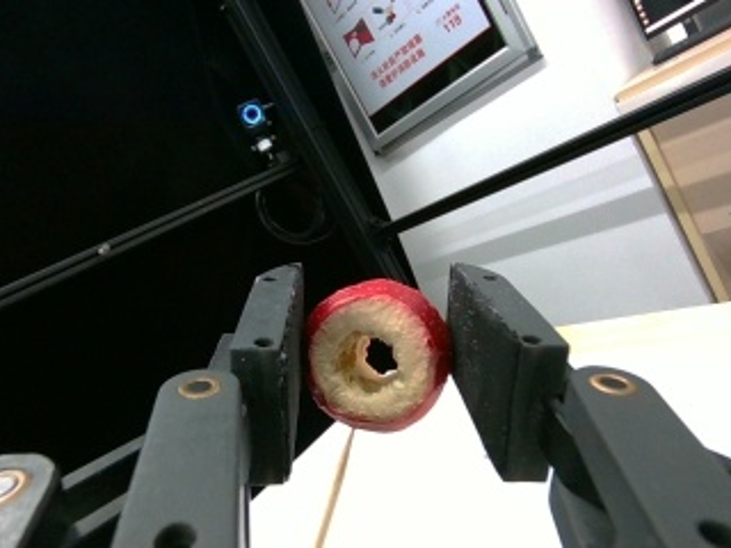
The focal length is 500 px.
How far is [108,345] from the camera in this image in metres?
1.173

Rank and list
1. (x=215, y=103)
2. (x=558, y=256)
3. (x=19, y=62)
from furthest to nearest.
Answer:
1. (x=558, y=256)
2. (x=215, y=103)
3. (x=19, y=62)

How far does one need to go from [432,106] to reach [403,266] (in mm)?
515

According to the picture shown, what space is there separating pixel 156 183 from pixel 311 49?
63.6 cm

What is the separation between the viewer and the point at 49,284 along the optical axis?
3.517ft

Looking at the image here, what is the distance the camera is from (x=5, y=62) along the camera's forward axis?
1.104m

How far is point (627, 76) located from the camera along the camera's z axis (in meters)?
1.377

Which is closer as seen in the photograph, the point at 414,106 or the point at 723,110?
the point at 723,110

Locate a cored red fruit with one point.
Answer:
(378, 352)

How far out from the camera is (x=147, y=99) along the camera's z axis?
131.0cm

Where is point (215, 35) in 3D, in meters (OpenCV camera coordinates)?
(-0.453, -0.722, 1.469)

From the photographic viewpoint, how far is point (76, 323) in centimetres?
113.0

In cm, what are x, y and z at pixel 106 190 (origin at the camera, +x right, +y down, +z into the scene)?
(-65.8, -21.1, 121.6)

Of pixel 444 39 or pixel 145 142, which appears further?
pixel 444 39

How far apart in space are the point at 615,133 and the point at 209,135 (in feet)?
3.419

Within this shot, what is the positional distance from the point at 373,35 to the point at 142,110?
2.458 feet

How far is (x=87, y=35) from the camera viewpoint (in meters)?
1.228

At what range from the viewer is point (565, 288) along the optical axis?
1599 mm
